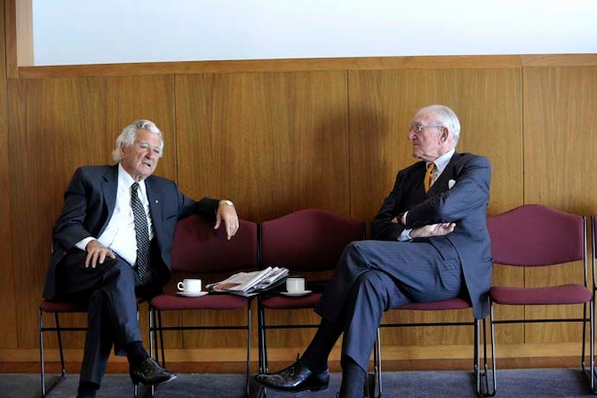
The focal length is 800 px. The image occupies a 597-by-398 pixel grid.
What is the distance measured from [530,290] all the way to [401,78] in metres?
1.58

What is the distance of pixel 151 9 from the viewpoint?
580 cm

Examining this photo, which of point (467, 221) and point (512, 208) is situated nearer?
point (467, 221)

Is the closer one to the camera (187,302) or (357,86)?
(187,302)

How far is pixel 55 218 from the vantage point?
5.13m

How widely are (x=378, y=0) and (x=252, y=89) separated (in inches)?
49.4

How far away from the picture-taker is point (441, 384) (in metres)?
4.39

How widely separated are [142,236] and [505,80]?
241 centimetres

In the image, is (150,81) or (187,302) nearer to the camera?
(187,302)

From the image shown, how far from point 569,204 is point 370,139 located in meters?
1.29

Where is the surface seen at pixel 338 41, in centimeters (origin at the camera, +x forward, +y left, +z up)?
(568, -28, 111)

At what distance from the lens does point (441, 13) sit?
566 cm

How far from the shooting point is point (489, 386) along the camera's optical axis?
4.36 m

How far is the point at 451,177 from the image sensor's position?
440 centimetres

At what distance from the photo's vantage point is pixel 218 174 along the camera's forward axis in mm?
5104

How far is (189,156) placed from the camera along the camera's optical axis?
510 centimetres

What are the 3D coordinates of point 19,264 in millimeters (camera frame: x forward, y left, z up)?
(5164, 1800, -421)

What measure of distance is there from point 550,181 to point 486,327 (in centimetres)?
99

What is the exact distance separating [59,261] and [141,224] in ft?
1.64

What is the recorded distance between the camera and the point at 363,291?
12.7ft

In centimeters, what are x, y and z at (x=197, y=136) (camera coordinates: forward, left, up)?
(510, 64, 40)
